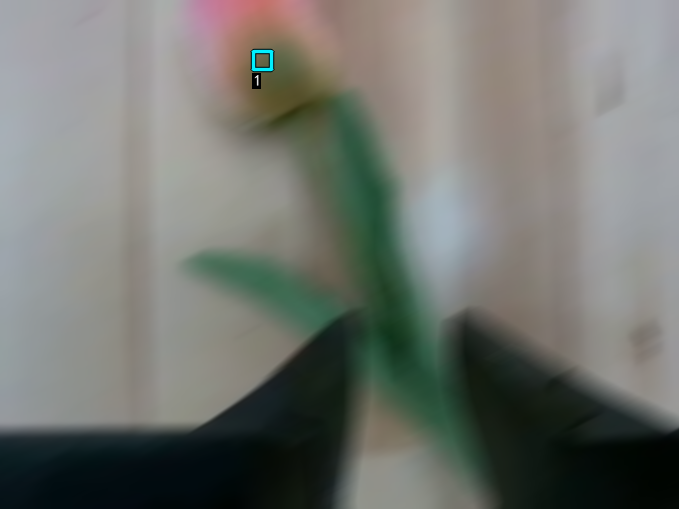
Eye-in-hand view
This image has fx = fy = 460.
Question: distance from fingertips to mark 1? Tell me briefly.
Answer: 77 millimeters in a straight line.

